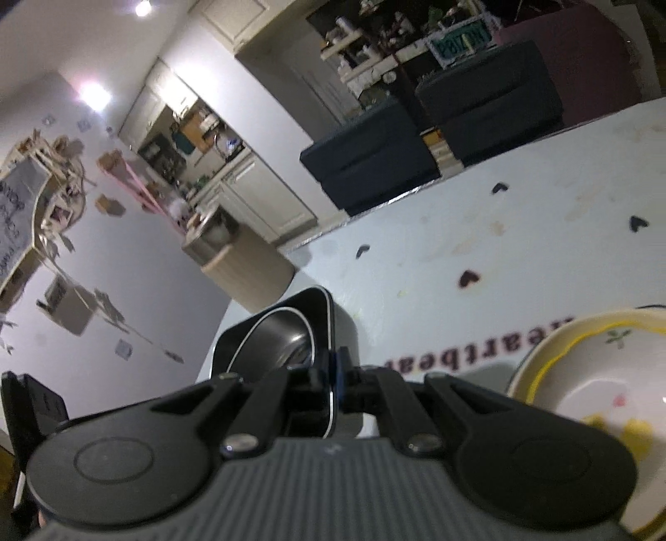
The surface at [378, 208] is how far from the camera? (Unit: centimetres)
Around 62.6 cm.
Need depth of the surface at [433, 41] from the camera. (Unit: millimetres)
Around 1279 mm.
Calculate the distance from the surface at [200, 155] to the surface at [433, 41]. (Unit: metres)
Around 2.483 m.
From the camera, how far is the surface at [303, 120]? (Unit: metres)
Around 1.938 m.
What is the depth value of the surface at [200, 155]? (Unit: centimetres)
Around 281.0 cm.
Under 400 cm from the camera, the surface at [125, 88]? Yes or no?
Yes.
